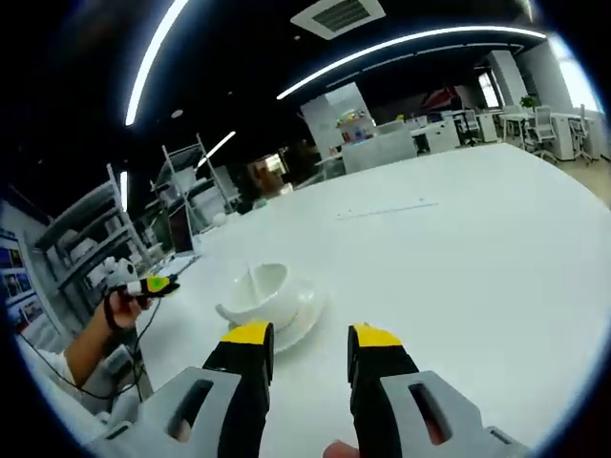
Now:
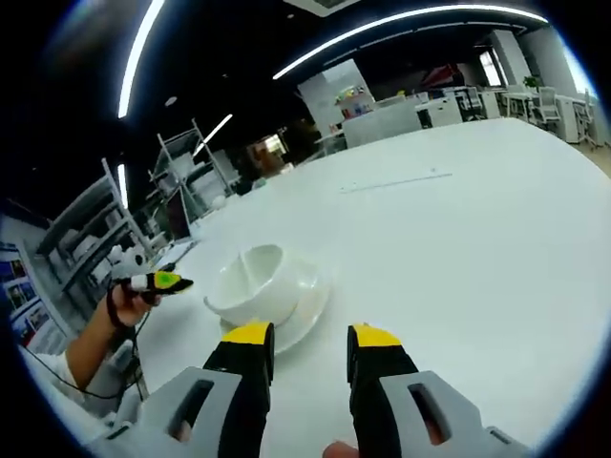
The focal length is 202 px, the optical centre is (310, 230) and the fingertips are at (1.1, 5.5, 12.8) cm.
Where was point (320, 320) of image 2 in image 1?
[313, 328]
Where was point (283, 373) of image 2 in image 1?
[280, 372]
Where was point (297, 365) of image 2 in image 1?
[293, 366]
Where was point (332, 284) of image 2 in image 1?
[328, 300]
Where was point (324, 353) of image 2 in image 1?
[316, 356]
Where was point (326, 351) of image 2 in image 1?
[318, 355]
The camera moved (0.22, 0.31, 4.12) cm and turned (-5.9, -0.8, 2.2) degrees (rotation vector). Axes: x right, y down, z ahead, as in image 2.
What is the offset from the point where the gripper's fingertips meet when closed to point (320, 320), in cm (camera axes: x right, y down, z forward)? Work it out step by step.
Match in image 1: (313, 328)
Lens distortion: too large to triangulate
Depth ≈ 19.8 cm
Right of the camera ≈ 1.1 cm
Down from the camera ≈ 9.5 cm
Offset = (right, down, depth) − fingertips = (1.1, 9.5, 19.8) − (1.1, 5.5, 12.8) = (0.0, 4.0, 7.0) cm
Between the fingers? no
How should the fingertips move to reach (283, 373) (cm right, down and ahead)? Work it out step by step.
Match in image 1: (280, 372)
Lens distortion: too large to triangulate
Depth ≈ 15.6 cm
Right of the camera ≈ -2.6 cm
Down from the camera ≈ 13.6 cm
Offset = (right, down, depth) − fingertips = (-2.6, 13.6, 15.6) − (1.1, 5.5, 12.8) = (-3.7, 8.1, 2.8) cm
Between the fingers? no
